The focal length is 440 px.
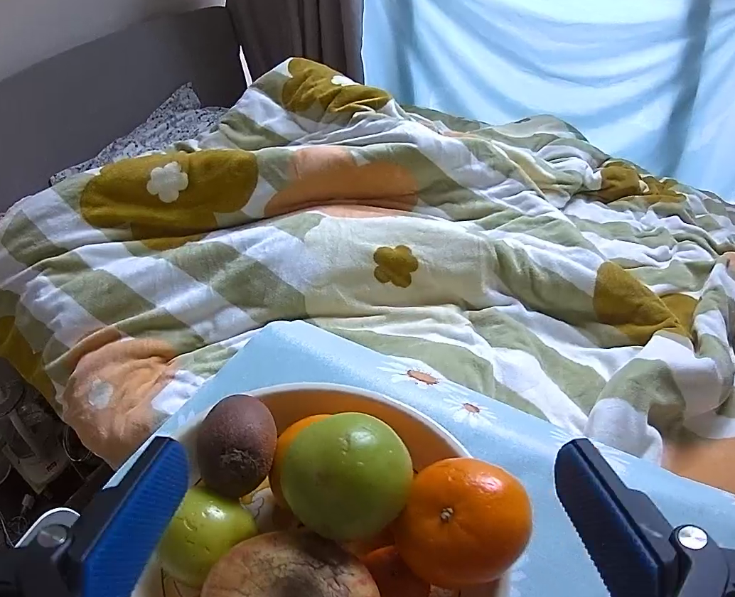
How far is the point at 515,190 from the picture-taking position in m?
0.77

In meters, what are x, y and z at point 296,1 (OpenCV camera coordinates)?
(-0.215, -0.903, 1.085)

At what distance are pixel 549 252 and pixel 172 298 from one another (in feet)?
1.89

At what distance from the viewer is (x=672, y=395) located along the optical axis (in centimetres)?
38.4

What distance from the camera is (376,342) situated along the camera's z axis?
1.803 ft

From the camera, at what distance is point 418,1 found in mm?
1159

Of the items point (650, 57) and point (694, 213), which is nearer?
point (694, 213)

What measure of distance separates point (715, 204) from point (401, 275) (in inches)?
34.72

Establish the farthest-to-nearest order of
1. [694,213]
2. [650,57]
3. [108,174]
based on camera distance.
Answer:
[650,57]
[694,213]
[108,174]

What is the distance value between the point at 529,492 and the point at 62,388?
68.7 centimetres

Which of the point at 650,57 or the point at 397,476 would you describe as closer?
the point at 397,476

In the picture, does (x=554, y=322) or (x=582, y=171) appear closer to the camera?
(x=554, y=322)

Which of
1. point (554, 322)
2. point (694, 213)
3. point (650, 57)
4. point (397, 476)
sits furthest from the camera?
point (650, 57)

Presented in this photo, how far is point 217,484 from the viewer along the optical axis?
0.18m

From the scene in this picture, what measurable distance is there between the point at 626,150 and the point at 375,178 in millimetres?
926

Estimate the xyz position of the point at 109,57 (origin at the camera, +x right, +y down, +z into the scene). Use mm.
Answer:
(-701, -671, 907)

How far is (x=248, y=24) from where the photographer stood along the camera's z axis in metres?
1.21

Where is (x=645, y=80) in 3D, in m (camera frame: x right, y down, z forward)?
(0.825, -0.664, 0.991)

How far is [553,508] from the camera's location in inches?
8.51

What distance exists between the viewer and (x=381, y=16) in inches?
48.76

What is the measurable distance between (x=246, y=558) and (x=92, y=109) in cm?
119.2

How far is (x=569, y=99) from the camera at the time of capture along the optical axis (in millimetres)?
1145

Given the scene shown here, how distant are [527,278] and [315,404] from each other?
45.6cm
